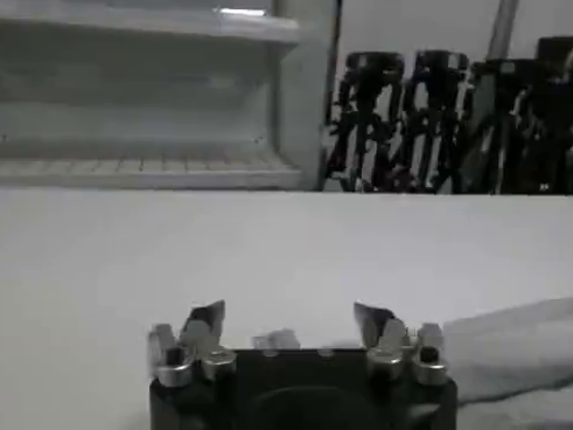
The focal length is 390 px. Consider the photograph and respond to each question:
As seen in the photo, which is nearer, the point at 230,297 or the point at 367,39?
the point at 230,297

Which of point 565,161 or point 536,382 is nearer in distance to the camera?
point 536,382

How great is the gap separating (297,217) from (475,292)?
252mm

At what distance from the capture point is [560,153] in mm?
1408

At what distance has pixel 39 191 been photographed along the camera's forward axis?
583mm

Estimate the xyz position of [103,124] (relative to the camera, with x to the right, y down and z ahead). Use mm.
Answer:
(-593, -292, 1215)

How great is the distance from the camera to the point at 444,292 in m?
0.39

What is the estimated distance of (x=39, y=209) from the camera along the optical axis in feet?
1.68

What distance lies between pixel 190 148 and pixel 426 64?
0.77m

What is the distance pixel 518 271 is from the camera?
45.5 centimetres

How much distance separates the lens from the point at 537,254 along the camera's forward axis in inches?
19.96

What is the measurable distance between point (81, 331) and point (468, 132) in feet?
4.94

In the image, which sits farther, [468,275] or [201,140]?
[201,140]

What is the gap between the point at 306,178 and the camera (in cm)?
102.4

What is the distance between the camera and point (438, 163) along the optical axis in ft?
4.83

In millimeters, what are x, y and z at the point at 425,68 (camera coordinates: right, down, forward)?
(420, -445, 1195)

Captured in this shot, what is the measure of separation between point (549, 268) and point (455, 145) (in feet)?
3.57

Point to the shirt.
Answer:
[546,338]
